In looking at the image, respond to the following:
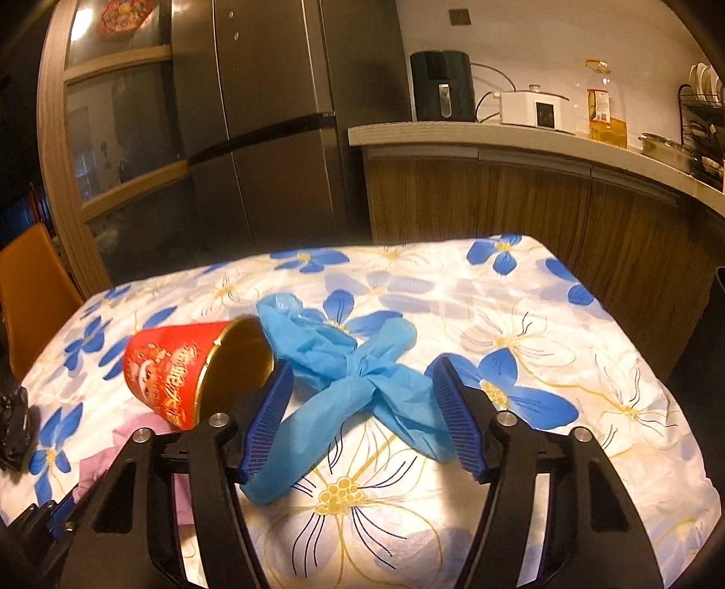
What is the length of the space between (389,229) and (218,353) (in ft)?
2.42

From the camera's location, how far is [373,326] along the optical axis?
20.7cm

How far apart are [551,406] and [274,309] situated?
17.7 centimetres

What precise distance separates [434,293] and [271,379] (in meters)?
0.18

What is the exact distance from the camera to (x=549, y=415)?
12.5 cm

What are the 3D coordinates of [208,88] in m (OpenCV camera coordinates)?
(-0.505, -0.689, 0.633)

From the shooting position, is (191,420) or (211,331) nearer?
(191,420)

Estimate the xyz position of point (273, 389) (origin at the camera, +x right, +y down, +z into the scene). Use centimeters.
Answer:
(-3.2, 3.4, 9.5)

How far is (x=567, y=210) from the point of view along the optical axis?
0.52 metres

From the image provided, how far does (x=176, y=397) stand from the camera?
0.326 ft

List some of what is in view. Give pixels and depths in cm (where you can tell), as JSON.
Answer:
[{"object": "cup", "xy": [168, 367], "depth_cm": 10.8}, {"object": "dark bin", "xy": [718, 340]}, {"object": "wooden counter", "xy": [521, 136], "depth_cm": 47.3}, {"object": "knotted blue glove", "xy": [363, 381], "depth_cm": 12.7}]

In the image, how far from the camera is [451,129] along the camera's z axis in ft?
1.79

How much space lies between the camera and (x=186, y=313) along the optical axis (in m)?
0.24

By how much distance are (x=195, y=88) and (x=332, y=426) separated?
1.12 metres

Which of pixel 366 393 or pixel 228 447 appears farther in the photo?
pixel 366 393

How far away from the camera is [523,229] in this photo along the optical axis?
0.60m

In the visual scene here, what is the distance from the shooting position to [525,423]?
69 millimetres

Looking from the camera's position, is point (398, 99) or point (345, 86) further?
point (398, 99)
